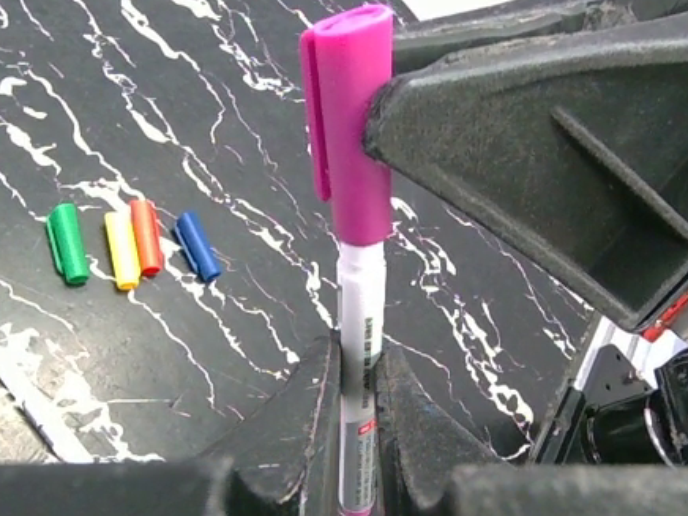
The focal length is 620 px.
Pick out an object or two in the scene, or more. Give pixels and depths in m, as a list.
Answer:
- purple pen [360, 308]: 0.126 m
- purple cap [349, 119]: 0.100 m

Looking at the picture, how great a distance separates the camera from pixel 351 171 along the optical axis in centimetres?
10.6

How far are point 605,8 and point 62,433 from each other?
0.888 feet

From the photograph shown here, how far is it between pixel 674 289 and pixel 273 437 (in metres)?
0.095

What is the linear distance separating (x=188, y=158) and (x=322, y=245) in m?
0.103

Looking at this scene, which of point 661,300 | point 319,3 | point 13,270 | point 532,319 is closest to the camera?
point 661,300

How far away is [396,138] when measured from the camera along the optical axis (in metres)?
0.099

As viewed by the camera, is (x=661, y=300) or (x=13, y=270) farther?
(x=13, y=270)

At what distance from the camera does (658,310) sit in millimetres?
134

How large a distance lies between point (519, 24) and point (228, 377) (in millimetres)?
270

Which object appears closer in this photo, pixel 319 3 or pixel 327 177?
pixel 327 177

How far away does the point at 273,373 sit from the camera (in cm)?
35.8

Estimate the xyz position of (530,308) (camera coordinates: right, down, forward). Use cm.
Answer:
(15.7, 4.3, 51.5)

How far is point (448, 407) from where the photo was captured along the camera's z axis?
41.7cm

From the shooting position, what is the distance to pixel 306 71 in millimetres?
100

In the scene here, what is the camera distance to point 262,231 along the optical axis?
1.314ft

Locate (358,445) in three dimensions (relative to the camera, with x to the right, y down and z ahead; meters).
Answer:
(0.003, 0.039, 0.128)

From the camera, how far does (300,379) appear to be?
0.117 m
